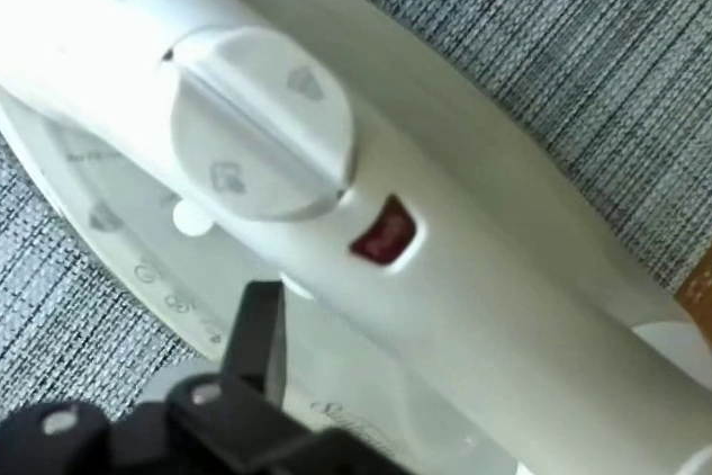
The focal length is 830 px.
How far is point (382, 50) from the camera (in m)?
0.227
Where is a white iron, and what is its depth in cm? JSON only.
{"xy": [252, 137], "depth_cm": 12.8}
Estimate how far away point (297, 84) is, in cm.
13.0
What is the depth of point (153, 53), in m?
0.132
